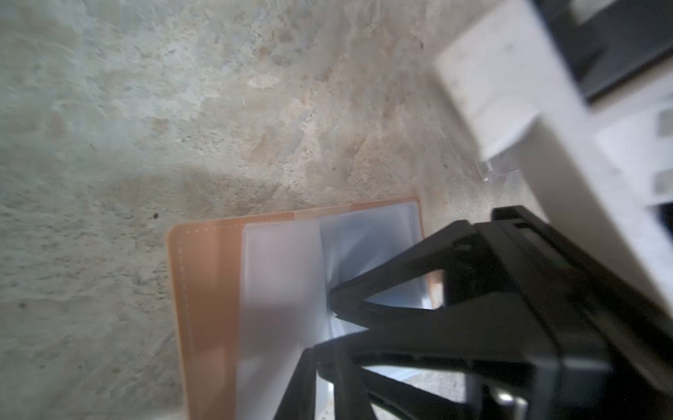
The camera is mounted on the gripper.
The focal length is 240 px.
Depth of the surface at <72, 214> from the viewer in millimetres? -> 86
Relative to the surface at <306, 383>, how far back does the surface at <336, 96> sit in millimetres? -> 82
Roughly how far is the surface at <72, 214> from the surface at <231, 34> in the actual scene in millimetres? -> 103
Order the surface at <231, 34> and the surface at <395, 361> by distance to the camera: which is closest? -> surface at <395, 361>
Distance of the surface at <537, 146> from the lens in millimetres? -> 66
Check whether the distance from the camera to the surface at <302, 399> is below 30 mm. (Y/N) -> N
